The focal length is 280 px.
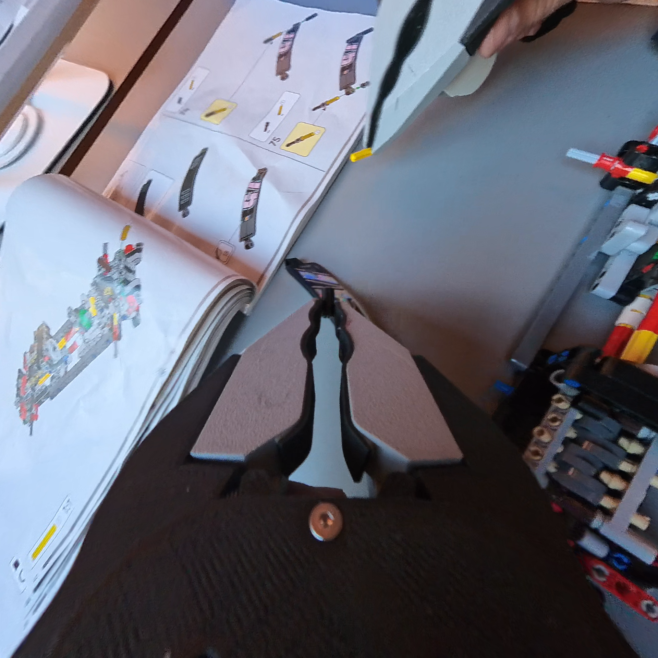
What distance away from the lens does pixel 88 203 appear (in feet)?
0.640

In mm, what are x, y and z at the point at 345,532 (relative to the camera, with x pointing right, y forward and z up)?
(3, 49, -36)

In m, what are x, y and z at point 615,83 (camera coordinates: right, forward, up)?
(0.186, 0.179, 0.159)

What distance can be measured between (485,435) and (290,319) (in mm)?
77

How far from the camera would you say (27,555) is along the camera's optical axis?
174mm

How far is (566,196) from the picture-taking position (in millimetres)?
168

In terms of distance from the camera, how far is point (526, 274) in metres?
0.162

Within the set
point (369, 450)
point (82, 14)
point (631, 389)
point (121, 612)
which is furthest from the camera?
point (82, 14)

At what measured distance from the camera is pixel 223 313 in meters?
0.167

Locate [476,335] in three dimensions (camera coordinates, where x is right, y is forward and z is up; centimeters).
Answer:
(8.5, 15.9, -0.4)

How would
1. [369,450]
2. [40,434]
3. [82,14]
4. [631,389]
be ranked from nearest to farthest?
[369,450], [631,389], [40,434], [82,14]

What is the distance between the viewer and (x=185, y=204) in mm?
223

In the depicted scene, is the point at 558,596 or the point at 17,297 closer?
the point at 558,596

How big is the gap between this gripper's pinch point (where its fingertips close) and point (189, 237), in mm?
137

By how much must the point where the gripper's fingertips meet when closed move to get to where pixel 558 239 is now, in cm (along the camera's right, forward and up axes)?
(13.5, 1.0, 3.8)

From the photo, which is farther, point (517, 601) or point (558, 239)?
point (558, 239)

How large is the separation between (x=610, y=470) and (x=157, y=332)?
8.94 inches

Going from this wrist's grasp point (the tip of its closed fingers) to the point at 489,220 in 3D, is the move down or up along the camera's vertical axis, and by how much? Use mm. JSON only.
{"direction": "up", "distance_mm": 54}

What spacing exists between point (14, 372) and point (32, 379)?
0.024 meters

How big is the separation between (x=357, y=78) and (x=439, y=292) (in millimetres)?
191

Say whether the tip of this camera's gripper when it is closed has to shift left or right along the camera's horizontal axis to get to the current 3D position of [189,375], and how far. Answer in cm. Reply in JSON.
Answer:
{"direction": "left", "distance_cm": 8.3}

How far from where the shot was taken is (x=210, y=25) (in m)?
0.283

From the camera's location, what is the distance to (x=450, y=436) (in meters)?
0.069

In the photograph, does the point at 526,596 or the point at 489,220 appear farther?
the point at 489,220

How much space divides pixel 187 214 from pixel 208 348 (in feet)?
0.398

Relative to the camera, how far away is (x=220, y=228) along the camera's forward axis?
0.211 meters

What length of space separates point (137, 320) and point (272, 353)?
0.120m
